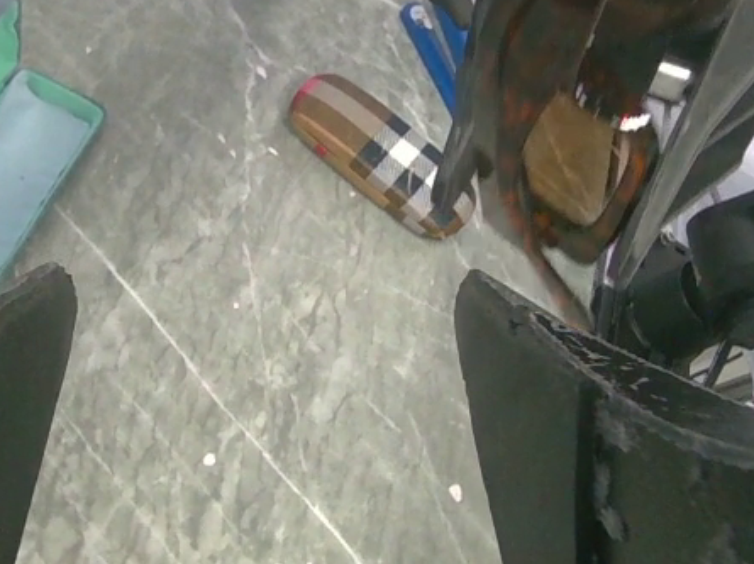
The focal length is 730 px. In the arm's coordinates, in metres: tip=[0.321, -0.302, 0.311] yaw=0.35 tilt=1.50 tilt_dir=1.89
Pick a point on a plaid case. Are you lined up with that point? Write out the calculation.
Plaid case: pixel (365, 141)
Going straight down, the gripper lands at: (83, 531)
Error right in the image ≈ 0.152 m
Error up in the image ≈ 0.268 m
Image right, in the arm's axes = (cos(yaw), sin(yaw)) = (cos(0.35), sin(0.35)) = (0.939, 0.343)
Image up, in the arm's axes = (-sin(yaw), cos(yaw)) = (-0.343, 0.939)
Move = error right × image right + error up × image up = 0.152 × (0.939, 0.343) + 0.268 × (-0.343, 0.939) = (0.051, 0.304) m
Target = tip + move = (0.321, -0.302) + (0.051, 0.304) = (0.372, 0.002) m
Distance to move = √(0.051² + 0.304²) = 0.308 m
Lined up (within 0.02 m)? 0.308 ≥ 0.02, so no
